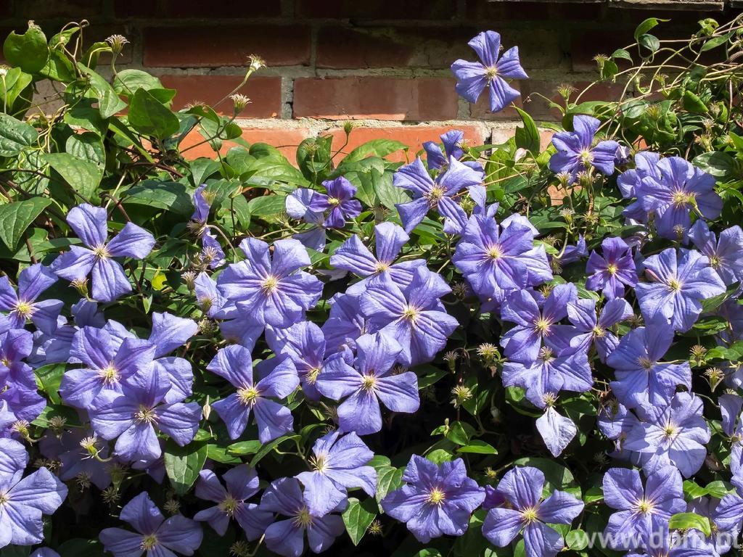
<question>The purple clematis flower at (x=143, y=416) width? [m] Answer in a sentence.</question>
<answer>To fit around the purple clematis flower at (x=143, y=416), the fingers should spread 0.112 m.</answer>
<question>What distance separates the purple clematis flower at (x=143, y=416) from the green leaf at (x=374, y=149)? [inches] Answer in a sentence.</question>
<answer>The distance separating the purple clematis flower at (x=143, y=416) and the green leaf at (x=374, y=149) is roughly 19.5 in.</answer>
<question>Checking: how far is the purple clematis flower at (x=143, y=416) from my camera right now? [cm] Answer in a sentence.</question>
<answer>The estimated depth of the purple clematis flower at (x=143, y=416) from the camera is 141.0 cm.</answer>
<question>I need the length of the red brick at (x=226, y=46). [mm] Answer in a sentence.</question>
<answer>The object referred to as the red brick at (x=226, y=46) is roughly 216 mm long.</answer>
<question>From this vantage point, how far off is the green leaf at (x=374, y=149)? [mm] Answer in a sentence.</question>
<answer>Measured from the camera, the green leaf at (x=374, y=149) is 1726 mm away.</answer>
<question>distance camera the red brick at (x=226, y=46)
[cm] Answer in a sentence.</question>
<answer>The z-distance from the camera to the red brick at (x=226, y=46) is 183.1 cm.</answer>
